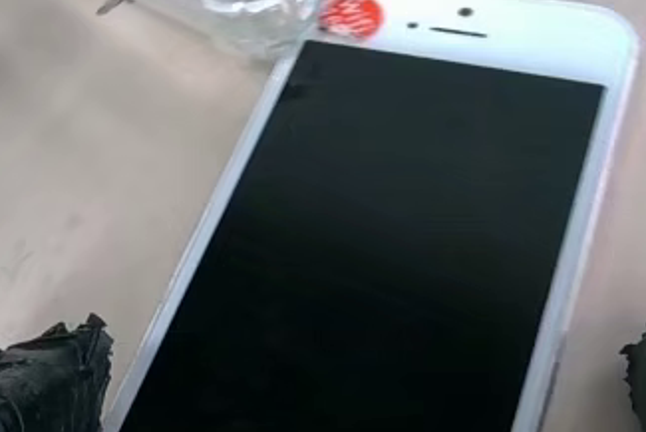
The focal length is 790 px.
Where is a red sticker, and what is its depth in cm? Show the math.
Position in the image: (350, 14)
Opposite edges: (324, 11), (383, 20)
Size in pixels = √((383 - 324)² + (20 - 11)²) = 60 px
Real size ≈ 1.0 cm
Distance = focal length × real size / size in pixels = 790 × 1.0 / 60 = 13.2 cm
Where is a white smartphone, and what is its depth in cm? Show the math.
Position in the image: (332, 397)
Opposite edges: (156, 316), (539, 418)
Size in pixels = √((539 - 156)² + (418 - 316)²) = 396 px
Real size ≈ 5.4 cm
Distance = focal length × real size / size in pixels = 790 × 5.4 / 396 = 10.8 cm
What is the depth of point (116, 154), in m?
0.135
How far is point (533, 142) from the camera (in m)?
0.115
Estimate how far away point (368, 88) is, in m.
0.125
